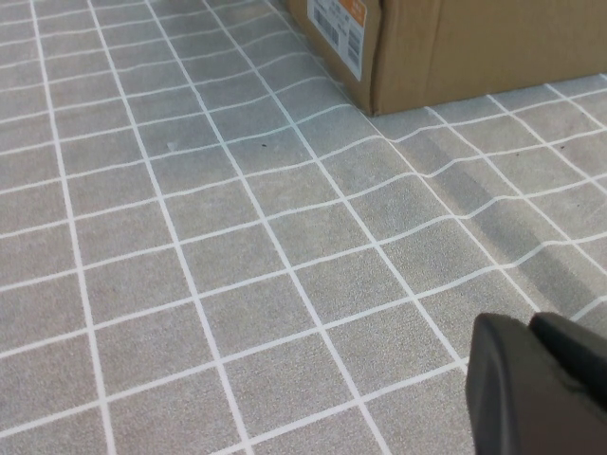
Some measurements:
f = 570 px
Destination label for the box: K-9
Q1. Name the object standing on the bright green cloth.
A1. The cloth is grey, not green; a cardboard box stands on it.

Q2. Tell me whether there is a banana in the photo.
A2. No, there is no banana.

Q3. how far behind point (96, 388), depth-wise, is point (28, 251) (cm)? No need to be exact.
A3. ~6 cm

Q4. how far apart point (367, 247) and point (28, 251)
(in cm) No need to be exact.
A4. ~17 cm

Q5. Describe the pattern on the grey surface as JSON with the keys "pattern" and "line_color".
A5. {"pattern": "grid", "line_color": "white"}

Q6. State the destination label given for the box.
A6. The destination label for the box is K-9.

Q7. How far is the box at (446, 48) to point (488, 150) (cm)? No need to be exact.
A7. ~7 cm

Q8. Say the depth of the box at (446, 48). (in cm) No need to be exact.
A8. ~36 cm

